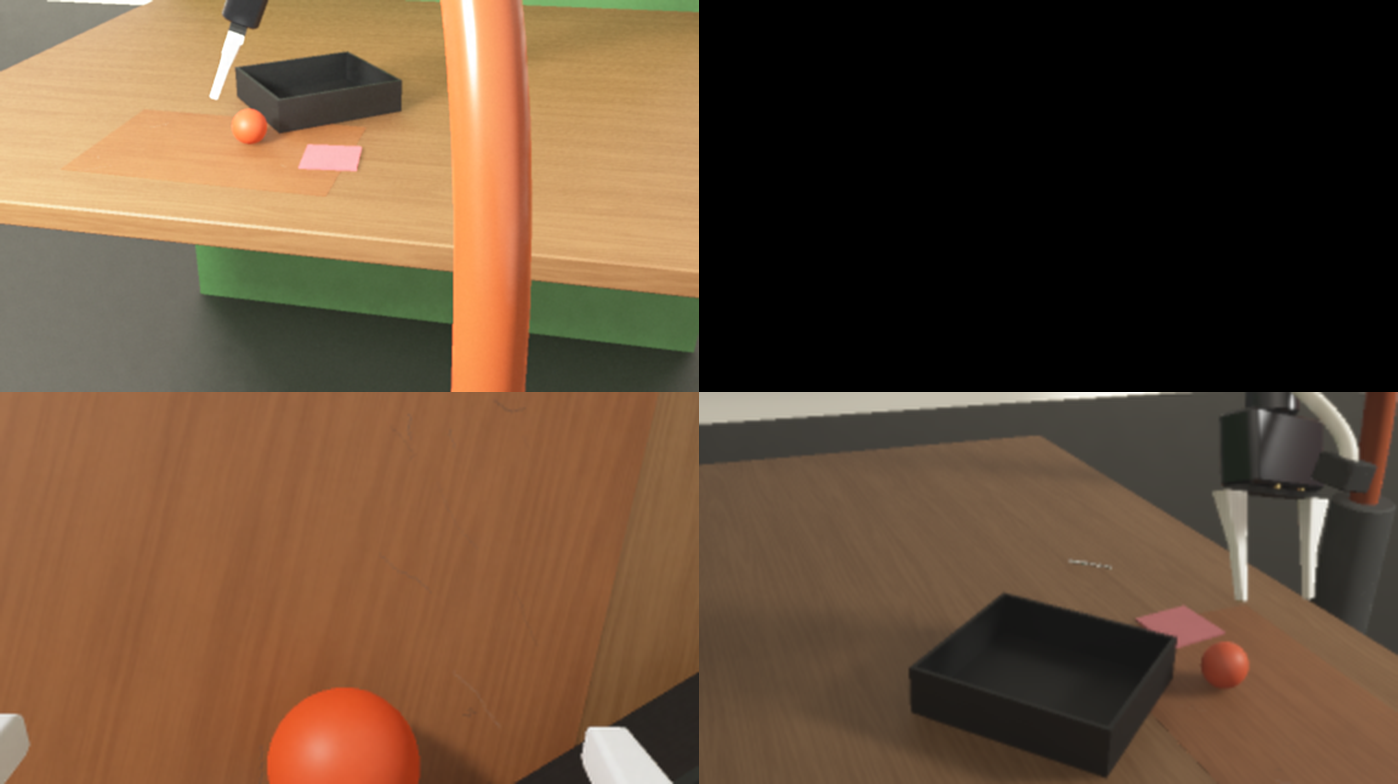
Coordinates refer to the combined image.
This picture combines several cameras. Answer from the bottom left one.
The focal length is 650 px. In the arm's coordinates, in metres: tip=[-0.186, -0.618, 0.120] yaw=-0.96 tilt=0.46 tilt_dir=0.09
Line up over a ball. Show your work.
Ball: at (343, 764)
Spot straight below the gripper: (262, 660)
Gap right in the image ≈ 0.017 m
Gap up in the image ≈ -0.021 m
Image right, in the arm's axes = (cos(yaw), sin(yaw)) = (cos(-0.96), sin(-0.96)) = (0.574, -0.819)
Image up, in the arm's axes = (-sin(yaw), cos(yaw)) = (0.819, 0.574)
Move = gap right × image right + gap up × image up = 0.017 × (0.574, -0.819) + (-0.021) × (0.819, 0.574) = (-0.007, -0.026) m
Target = tip + move = (-0.186, -0.618) + (-0.007, -0.026) = (-0.193, -0.644) m
Length of the move = √((-0.007)² + (-0.026)²) = 0.027 m
Lined up before moving (within 0.02 m)? 0.027 ≥ 0.02, so no
